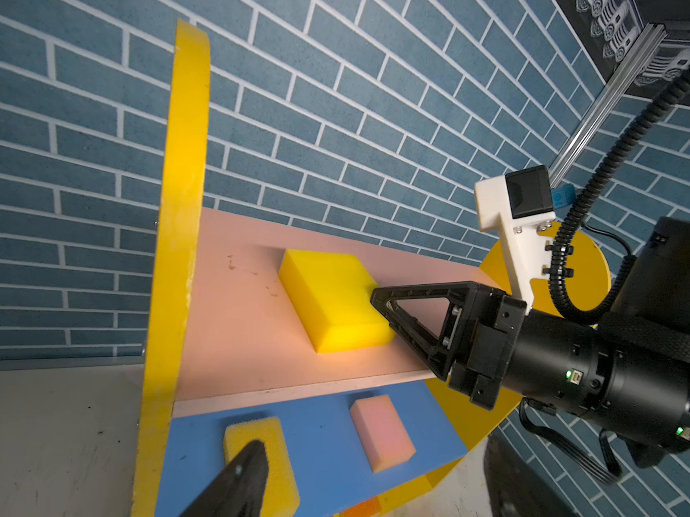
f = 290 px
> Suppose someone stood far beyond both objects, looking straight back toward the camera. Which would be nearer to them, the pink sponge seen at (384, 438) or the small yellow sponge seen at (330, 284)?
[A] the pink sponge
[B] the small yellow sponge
A
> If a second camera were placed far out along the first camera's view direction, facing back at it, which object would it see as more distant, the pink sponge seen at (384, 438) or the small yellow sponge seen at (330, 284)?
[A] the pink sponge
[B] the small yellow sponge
B
